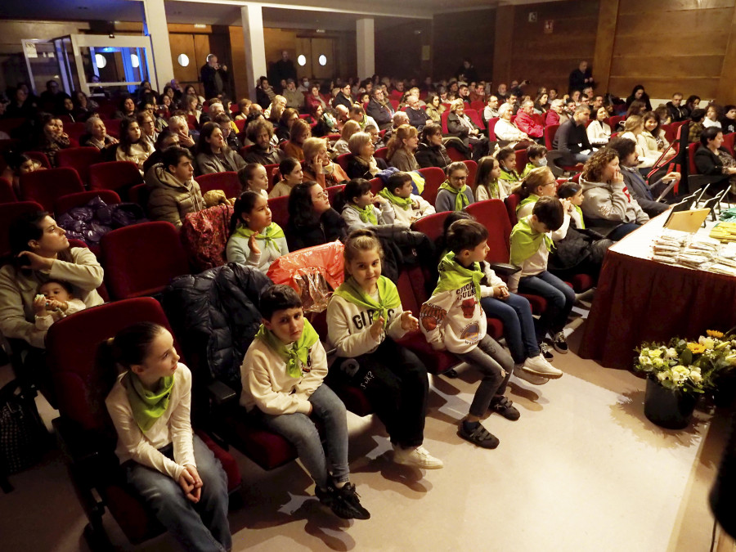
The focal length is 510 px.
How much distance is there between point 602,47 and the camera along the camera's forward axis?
11.8 meters

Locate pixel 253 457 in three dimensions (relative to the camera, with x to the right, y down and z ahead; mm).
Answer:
(-425, 671, 1896)

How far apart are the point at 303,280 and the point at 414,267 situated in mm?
660

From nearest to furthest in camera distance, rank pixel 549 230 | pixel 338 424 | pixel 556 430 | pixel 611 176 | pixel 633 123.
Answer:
1. pixel 338 424
2. pixel 556 430
3. pixel 549 230
4. pixel 611 176
5. pixel 633 123

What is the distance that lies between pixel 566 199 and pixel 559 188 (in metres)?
0.13

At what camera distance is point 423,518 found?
2041mm

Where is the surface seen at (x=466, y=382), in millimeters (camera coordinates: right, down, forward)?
(570, 615, 2971)

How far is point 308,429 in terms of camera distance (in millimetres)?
1928

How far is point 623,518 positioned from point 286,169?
284 centimetres

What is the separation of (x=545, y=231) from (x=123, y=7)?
11.3 meters

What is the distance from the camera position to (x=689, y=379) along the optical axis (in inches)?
95.6

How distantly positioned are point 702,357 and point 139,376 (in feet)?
8.17

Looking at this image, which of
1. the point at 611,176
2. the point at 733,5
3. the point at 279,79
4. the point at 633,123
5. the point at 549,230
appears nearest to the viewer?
the point at 549,230

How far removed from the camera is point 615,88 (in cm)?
1181

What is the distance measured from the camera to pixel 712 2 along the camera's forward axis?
10.1m

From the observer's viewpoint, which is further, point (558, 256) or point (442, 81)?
point (442, 81)

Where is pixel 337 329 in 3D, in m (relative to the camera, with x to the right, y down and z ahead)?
(-0.13, 0.23, 2.23)

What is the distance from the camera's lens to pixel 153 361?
5.37ft

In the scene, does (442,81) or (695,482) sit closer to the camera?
(695,482)

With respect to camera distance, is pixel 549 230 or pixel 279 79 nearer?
pixel 549 230

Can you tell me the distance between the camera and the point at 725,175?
511cm

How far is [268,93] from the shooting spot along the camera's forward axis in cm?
957

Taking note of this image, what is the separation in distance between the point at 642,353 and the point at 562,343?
26.8 inches
